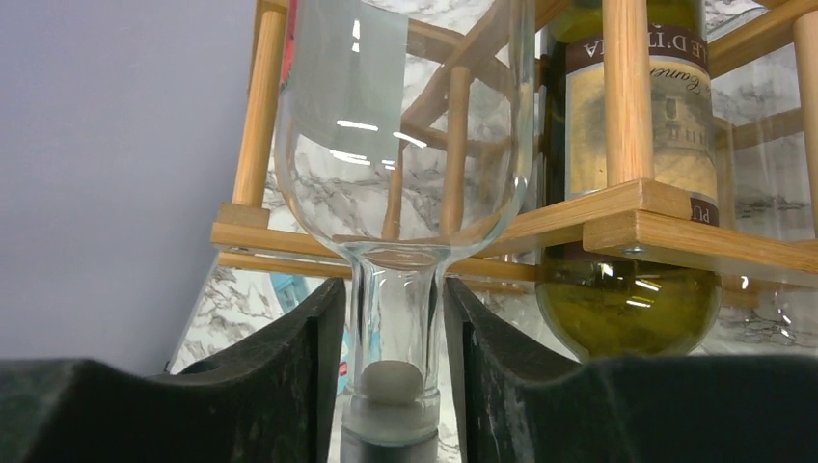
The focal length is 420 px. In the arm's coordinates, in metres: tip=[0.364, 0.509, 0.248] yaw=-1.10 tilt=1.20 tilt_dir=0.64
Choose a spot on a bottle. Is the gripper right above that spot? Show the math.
Bottle: pixel (395, 318)
Where the gripper would land: (396, 287)
Error right in the image ≈ 0.007 m
Error up in the image ≈ -0.013 m
Image right, in the arm's axes = (cos(yaw), sin(yaw)) = (cos(-1.10), sin(-1.10)) = (0.454, -0.891)
Image up, in the arm's axes = (-sin(yaw), cos(yaw)) = (0.891, 0.454)
Move = error right · image right + error up · image up = 0.007 · (0.454, -0.891) + (-0.013) · (0.891, 0.454) = (-0.008, -0.012) m
Target = tip + move = (0.364, 0.509) + (-0.008, -0.012) = (0.356, 0.497) m
Distance to move = √((-0.008)² + (-0.012)²) = 0.014 m
Lined up (within 0.02 m)? 0.014 < 0.02, so yes
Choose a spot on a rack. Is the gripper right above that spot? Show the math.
Rack: pixel (627, 217)
Where the gripper would land: (396, 287)
Error right in the image ≈ 0.075 m
Error up in the image ≈ 0.011 m
Image right, in the arm's axes = (cos(yaw), sin(yaw)) = (cos(-1.10), sin(-1.10)) = (0.454, -0.891)
Image up, in the arm's axes = (-sin(yaw), cos(yaw)) = (0.891, 0.454)
Move = error right · image right + error up · image up = 0.075 · (0.454, -0.891) + 0.011 · (0.891, 0.454) = (0.044, -0.062) m
Target = tip + move = (0.364, 0.509) + (0.044, -0.062) = (0.408, 0.447) m
Distance to move = √(0.044² + (-0.062)²) = 0.076 m
Lined up (within 0.02 m)? 0.076 ≥ 0.02, so no
